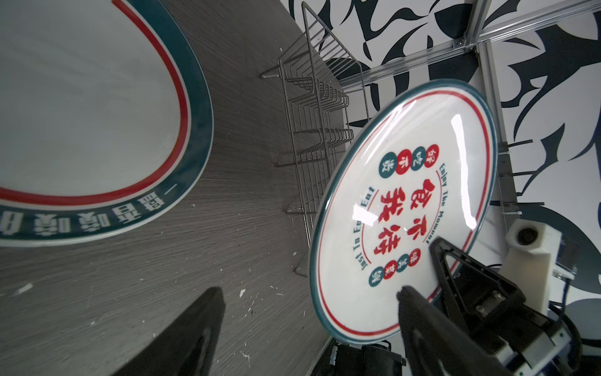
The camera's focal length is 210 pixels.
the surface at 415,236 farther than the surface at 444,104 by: 0.05 meters
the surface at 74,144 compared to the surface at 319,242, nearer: the surface at 319,242
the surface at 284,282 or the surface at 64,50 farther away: the surface at 284,282
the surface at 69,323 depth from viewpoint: 0.15 meters
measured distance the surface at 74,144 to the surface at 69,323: 0.12 meters
